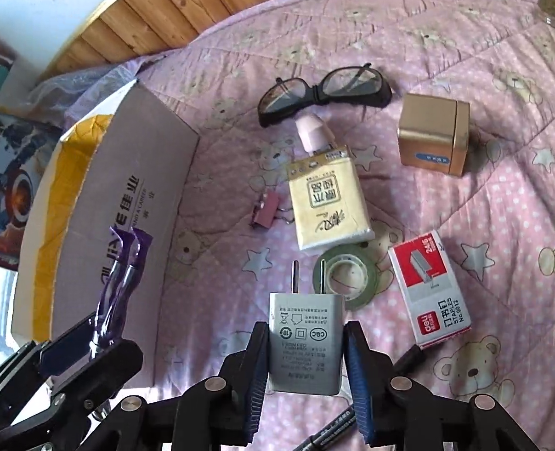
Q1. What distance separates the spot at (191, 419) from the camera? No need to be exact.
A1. about 6 centimeters

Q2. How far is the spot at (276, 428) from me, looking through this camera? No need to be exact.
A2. about 18 centimeters

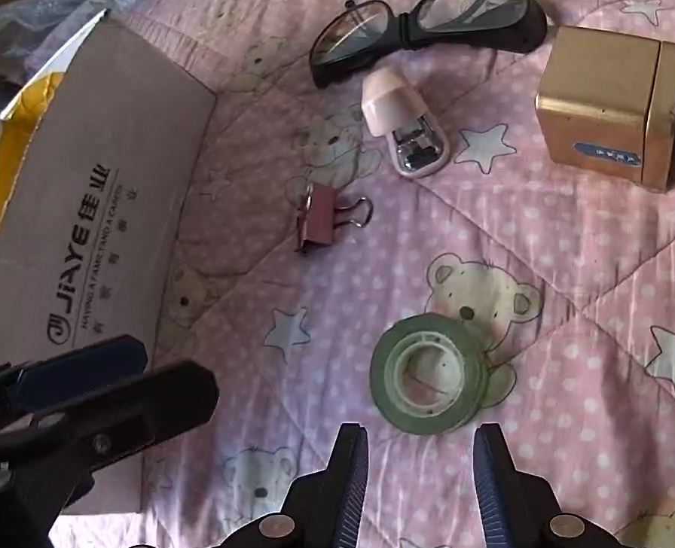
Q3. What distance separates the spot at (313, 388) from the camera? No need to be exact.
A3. about 21 centimeters

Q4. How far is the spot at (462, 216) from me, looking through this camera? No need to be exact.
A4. about 20 centimeters

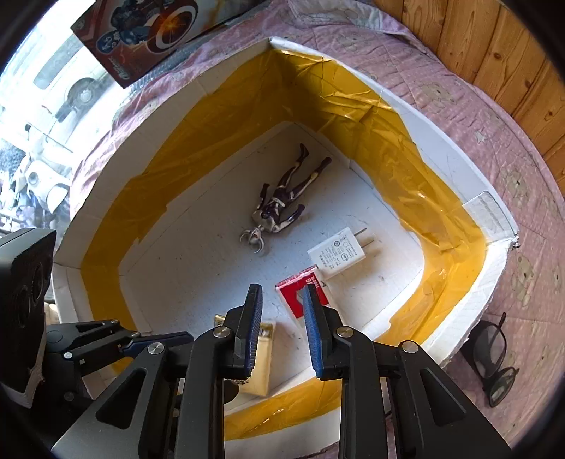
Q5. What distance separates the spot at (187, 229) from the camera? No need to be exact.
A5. about 24 centimeters

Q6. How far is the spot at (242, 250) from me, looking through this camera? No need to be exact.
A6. about 22 centimeters

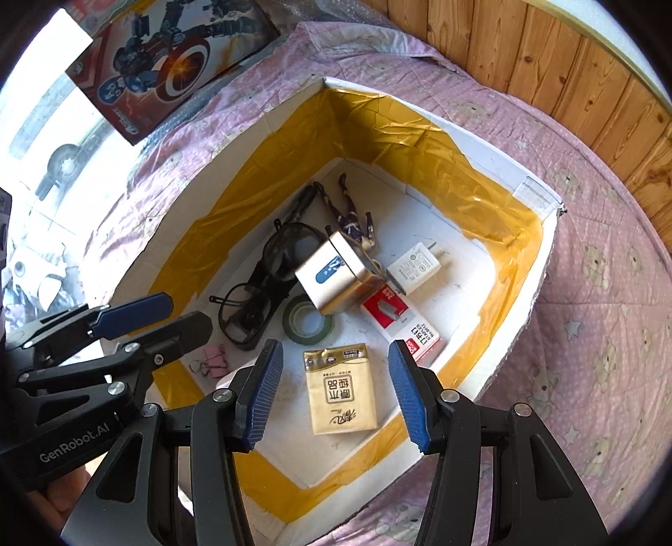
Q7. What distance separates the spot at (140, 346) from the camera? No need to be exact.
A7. about 8 centimeters

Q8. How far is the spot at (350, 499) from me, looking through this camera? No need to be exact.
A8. about 11 centimeters

